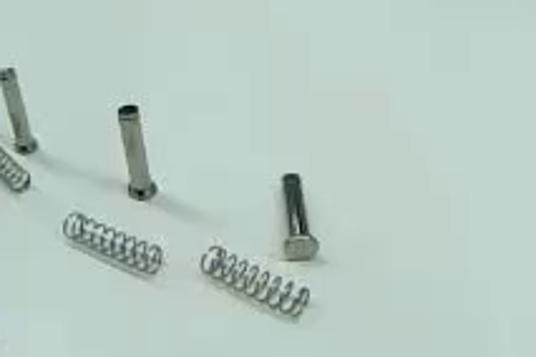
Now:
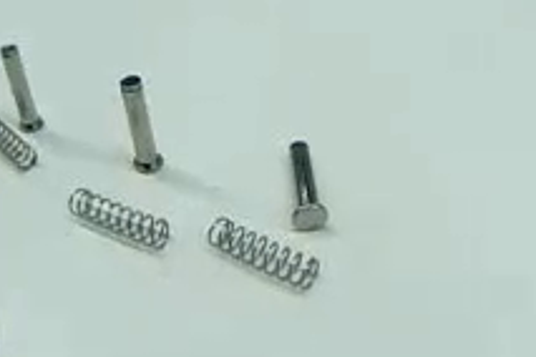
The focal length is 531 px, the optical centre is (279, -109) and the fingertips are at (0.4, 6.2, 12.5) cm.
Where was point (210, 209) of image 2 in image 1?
[203, 237]
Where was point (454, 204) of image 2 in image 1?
[444, 237]
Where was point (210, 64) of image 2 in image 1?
[204, 93]
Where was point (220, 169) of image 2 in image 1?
[213, 198]
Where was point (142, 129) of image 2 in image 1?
[137, 156]
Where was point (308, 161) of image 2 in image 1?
[300, 193]
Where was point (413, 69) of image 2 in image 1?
[406, 103]
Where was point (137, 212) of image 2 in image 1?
[130, 237]
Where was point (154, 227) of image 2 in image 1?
[147, 253]
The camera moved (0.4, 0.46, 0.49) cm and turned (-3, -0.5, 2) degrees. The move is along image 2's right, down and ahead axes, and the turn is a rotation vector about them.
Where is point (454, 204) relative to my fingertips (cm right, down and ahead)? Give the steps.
In image 1: (444, 237)
Lens distortion: too large to triangulate
Depth ≈ 22.0 cm
Right of the camera ≈ 8.7 cm
Down from the camera ≈ 15.6 cm
Offset = (right, down, depth) − fingertips = (8.7, 15.6, 22.0) − (0.4, 6.2, 12.5) = (8.3, 9.4, 9.5) cm
Would the fingertips close on that exact spot? no
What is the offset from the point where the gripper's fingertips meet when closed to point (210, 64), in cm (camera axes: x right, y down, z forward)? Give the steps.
In image 1: (204, 93)
Lens distortion: too large to triangulate
Depth ≈ 37.0 cm
Right of the camera ≈ -5.0 cm
Down from the camera ≈ 12.6 cm
Offset = (right, down, depth) − fingertips = (-5.0, 12.6, 37.0) − (0.4, 6.2, 12.5) = (-5.4, 6.4, 24.5) cm
Would the fingertips close on that exact spot? no
